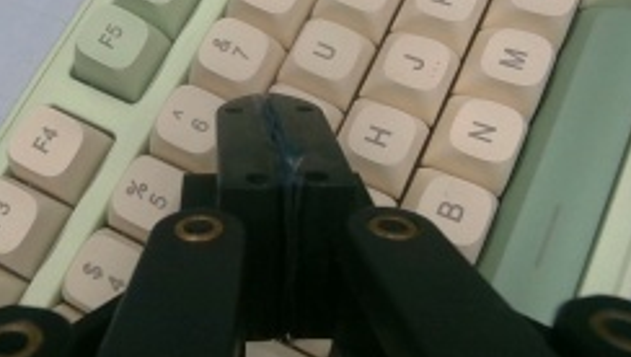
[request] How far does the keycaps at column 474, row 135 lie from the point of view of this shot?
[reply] 0.122 m
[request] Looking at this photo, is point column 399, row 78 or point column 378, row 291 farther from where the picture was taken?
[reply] point column 399, row 78
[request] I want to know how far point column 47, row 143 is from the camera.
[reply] 0.116 m
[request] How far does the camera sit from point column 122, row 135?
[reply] 0.126 m
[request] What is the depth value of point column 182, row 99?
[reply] 0.121 m
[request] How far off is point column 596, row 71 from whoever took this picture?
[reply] 0.128 m
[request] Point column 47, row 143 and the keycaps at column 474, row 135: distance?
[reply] 0.091 m
